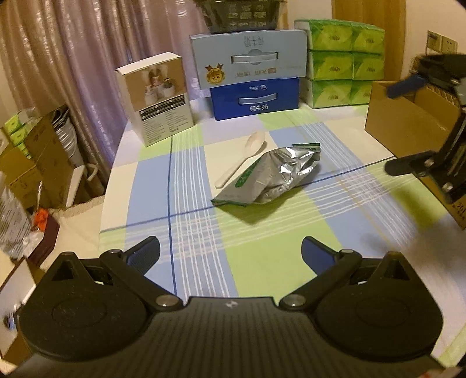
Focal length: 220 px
the green box at pixel (329,93)/the brown cardboard box at pixel (397,120) closer to camera: the brown cardboard box
the silver foil pouch at pixel (280,169) real width: 2.5in
viewer distance to the silver foil pouch at pixel (280,169): 12.0in
dist the brown cardboard box at pixel (397,120) to the silver foil pouch at pixel (280,169): 11.0in
